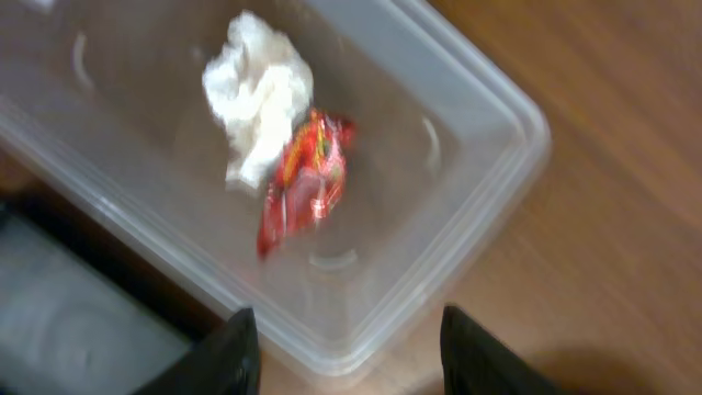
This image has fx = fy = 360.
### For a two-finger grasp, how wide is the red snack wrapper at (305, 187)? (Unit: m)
0.049 meters

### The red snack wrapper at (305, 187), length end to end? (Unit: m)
0.091 meters

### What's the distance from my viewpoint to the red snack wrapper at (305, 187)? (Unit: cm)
24.1 centimeters

